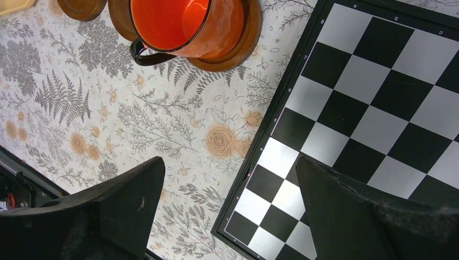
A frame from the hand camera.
Please estimate the fingertips' distance from the chessboard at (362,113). Answer in a sentence.
The Euclidean distance from the gripper fingertips to the chessboard is 149 mm.
Is it the brown coaster at (228,62) or the orange cup that's closer to the gripper fingers? Answer in a sentence.
If you compare the brown coaster at (228,62) and the orange cup, the one nearest the gripper jaws is the brown coaster.
